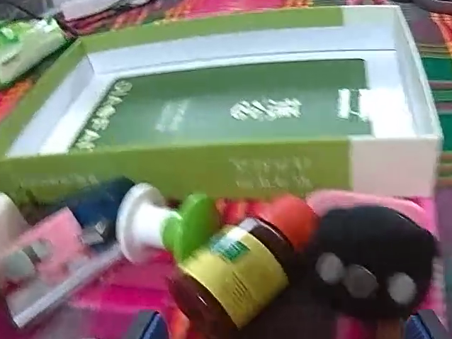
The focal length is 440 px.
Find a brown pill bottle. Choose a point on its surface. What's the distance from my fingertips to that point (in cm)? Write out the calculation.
Where the fingertips would meet: at (286, 326), depth ≈ 12.9 cm
Brown pill bottle: at (232, 279), depth ≈ 13.8 cm
Ahead = object depth − fingertip depth = 13.8 − 12.9 = 0.9 cm
Right of the fingertips ≈ -1.7 cm
Down from the fingertips ≈ -1.3 cm
Distance = √(ahead² + right² + down²) = √(0.9² + (-1.7)² + (-1.3)²) = 2.3 cm
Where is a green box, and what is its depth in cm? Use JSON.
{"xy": [283, 100], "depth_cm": 25.8}
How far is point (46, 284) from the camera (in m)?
0.172
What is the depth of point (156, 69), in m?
0.310
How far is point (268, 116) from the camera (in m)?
0.248
